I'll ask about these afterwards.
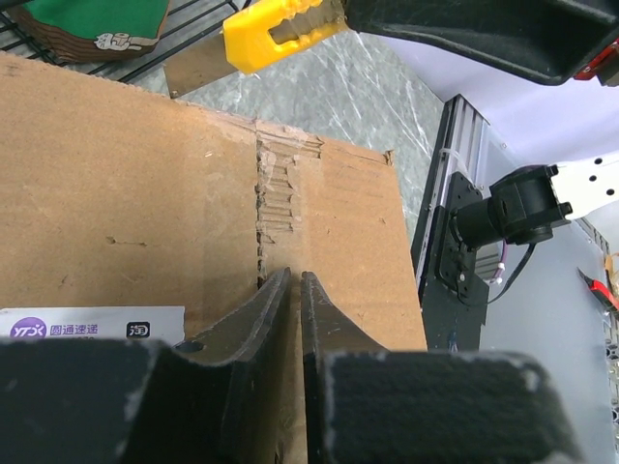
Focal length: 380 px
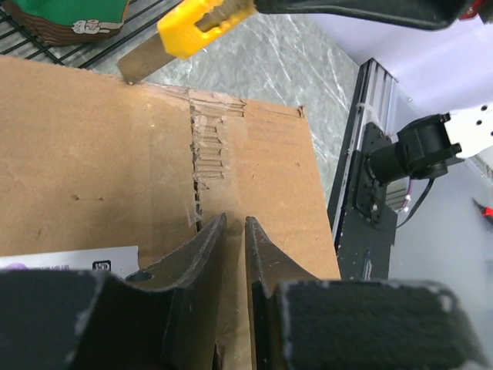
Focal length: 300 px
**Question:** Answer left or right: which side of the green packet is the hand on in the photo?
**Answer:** right

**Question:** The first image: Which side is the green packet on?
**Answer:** left

